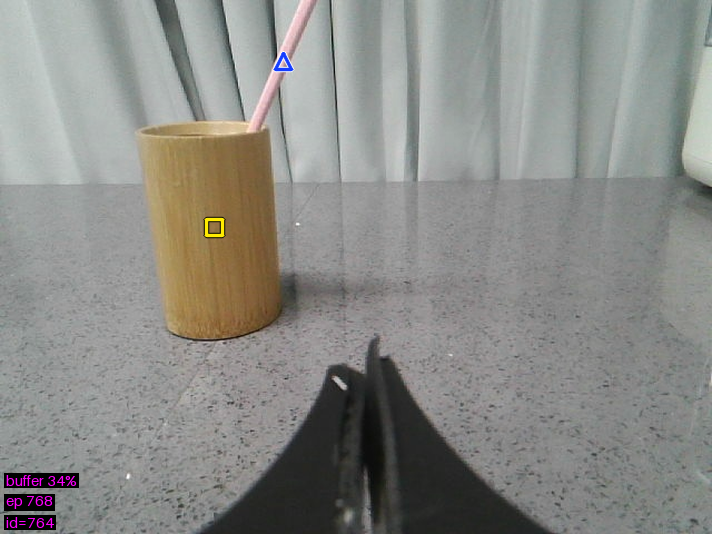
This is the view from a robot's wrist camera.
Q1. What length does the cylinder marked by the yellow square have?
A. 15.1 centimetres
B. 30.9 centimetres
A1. A

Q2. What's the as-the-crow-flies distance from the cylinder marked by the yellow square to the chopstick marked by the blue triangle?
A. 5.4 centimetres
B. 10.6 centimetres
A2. B

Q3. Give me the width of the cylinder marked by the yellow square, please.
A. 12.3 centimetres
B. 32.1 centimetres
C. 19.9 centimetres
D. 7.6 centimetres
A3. D

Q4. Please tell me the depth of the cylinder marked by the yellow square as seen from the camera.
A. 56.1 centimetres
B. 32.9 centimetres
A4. B

